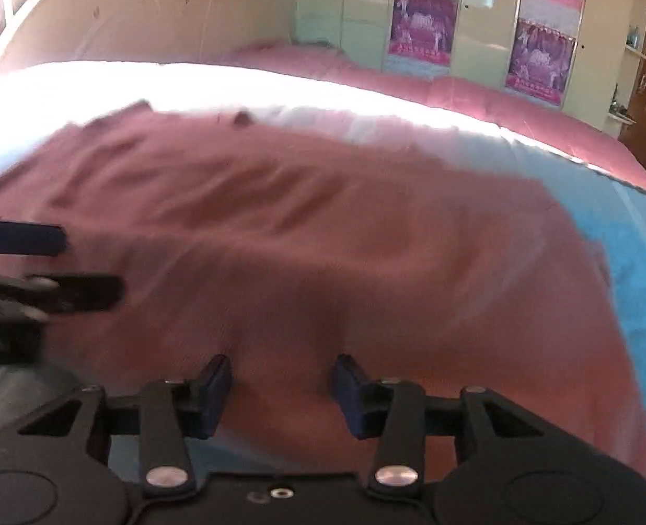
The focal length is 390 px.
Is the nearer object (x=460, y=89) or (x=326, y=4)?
(x=460, y=89)

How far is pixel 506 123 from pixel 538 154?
37.24 inches

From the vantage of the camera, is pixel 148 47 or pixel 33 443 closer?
pixel 33 443

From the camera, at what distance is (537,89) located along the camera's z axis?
2.018m

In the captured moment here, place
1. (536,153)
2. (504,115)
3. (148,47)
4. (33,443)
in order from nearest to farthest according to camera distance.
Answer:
(33,443) < (536,153) < (148,47) < (504,115)

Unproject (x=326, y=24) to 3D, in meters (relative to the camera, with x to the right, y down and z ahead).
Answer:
(0.050, -1.476, 2.118)

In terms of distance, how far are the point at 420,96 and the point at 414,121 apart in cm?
113.3

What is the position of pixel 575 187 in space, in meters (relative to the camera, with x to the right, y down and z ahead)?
(0.270, -0.081, 0.351)

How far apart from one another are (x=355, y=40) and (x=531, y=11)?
1128mm

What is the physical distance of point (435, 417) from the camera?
8.8 centimetres

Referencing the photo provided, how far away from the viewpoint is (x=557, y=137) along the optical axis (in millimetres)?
1199

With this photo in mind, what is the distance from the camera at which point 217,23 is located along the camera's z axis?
1394 mm

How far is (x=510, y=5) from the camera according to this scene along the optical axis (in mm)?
1751

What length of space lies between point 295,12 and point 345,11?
30.4cm

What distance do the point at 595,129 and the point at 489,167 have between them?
1.714 metres

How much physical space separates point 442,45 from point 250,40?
1.147 metres

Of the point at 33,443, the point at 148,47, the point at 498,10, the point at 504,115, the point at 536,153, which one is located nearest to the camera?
the point at 33,443

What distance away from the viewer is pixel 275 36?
6.318ft

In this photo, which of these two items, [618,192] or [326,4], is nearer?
[618,192]

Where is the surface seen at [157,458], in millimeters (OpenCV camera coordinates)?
(-29, 34, 58)

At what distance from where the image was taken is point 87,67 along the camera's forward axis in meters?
0.583

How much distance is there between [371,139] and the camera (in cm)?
36.8

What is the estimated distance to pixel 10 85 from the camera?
527 mm
